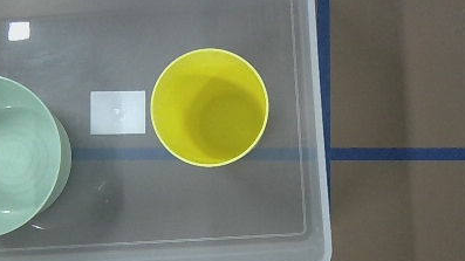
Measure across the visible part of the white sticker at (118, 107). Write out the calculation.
Actual span ≈ 3.5 cm
Edge pixels: (118, 91), (118, 135)
Span in pixels = 135 − 91 = 44 px
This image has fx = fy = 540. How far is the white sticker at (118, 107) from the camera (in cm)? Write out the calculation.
Depth = focal length × actual span / span in pixels = 540 × 3.5 / 44 = 43.0 cm
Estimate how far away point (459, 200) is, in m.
0.421
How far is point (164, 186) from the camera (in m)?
0.433
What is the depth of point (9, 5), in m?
0.445
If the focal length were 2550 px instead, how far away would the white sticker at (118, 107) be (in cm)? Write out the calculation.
Depth = focal length × actual span / span in pixels = 2550 × 3.5 / 44 = 202.8 cm
